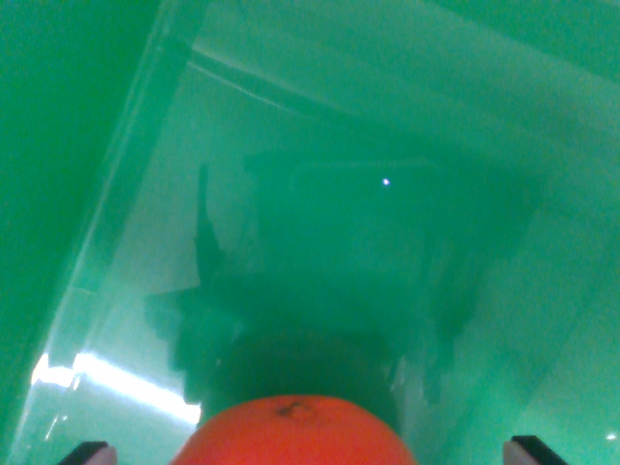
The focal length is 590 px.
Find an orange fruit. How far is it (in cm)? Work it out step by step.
Pixel: (283, 430)
Edges: (197, 430), (391, 430)
Size in pixels = 391 - 197 = 194 px
Actual size ~ 4.8 cm
Depth = focal length * actual size / size in pixels = 590 * 4.8 / 194 = 14.6 cm
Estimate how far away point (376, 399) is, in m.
0.18
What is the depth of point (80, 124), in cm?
15.6
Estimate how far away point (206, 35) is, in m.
0.17
